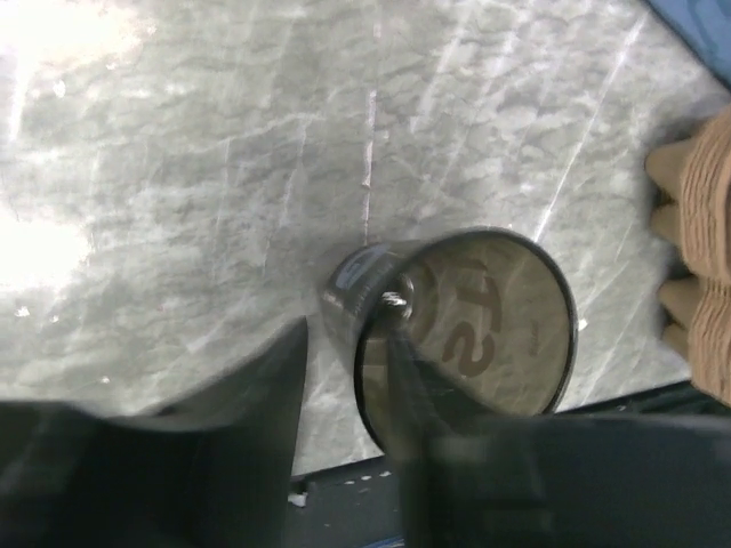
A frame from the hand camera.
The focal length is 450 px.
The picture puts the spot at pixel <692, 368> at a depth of 31.6 cm.
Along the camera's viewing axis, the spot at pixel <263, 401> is 8.1 cm out.
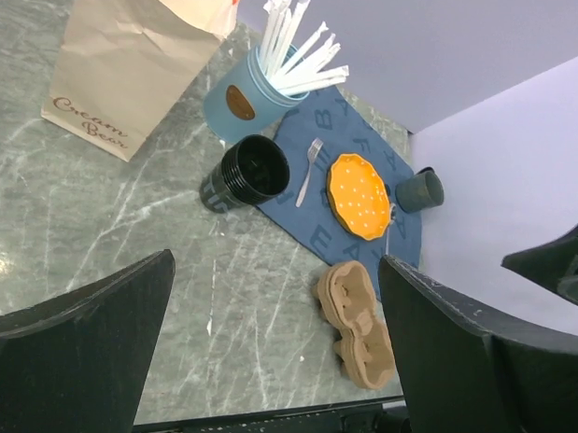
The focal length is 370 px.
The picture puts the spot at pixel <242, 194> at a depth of 48.0 cm.
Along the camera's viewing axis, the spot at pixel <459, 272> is 90.7 cm out.
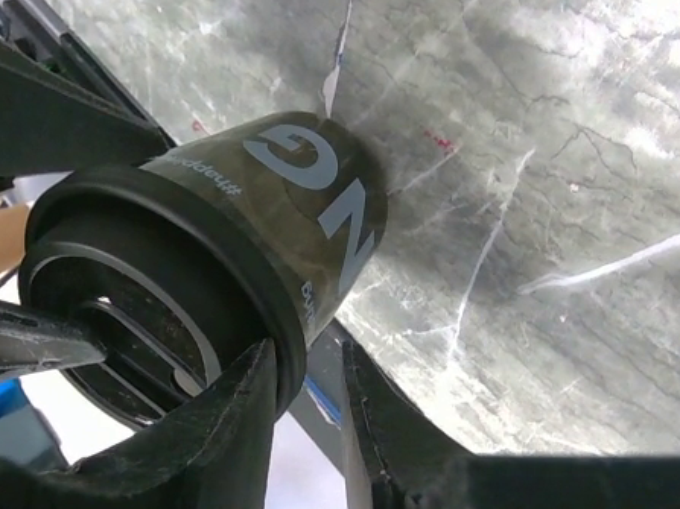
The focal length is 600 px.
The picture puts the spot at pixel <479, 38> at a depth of 16.4 cm.
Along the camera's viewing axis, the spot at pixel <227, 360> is 13.8 cm out.
